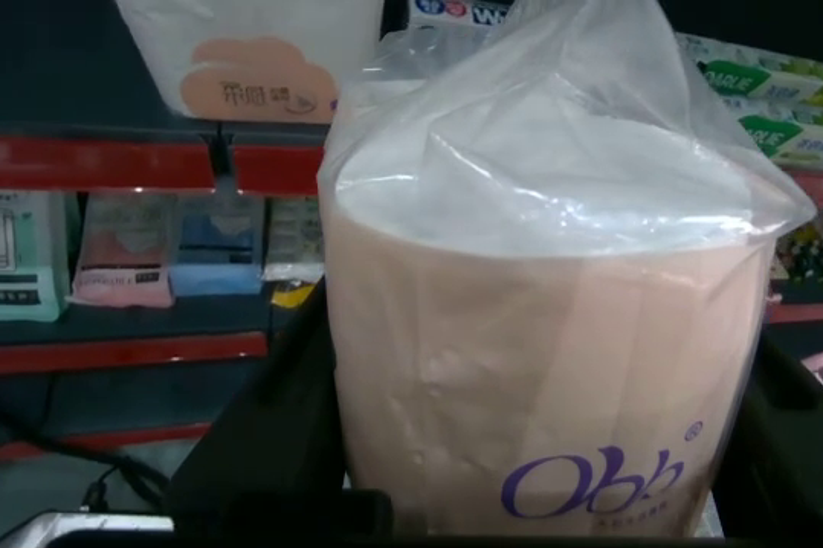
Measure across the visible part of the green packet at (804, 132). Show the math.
Physical size: about 5.8 cm
Opposite edges: (801, 163), (807, 105)
Size in the image = sqrt((807 - 801)^2 + (163 - 105)^2) = 58 px
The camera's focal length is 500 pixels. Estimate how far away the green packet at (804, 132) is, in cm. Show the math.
Depth = focal length * physical size / size in the image = 500 * 5.8 / 58 = 50.0 cm
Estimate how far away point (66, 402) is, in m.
0.949
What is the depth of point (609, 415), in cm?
7.3
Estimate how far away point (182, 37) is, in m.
0.311
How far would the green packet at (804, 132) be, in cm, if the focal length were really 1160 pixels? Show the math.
Depth = focal length * physical size / size in the image = 1160 * 5.8 / 58 = 116.0 cm
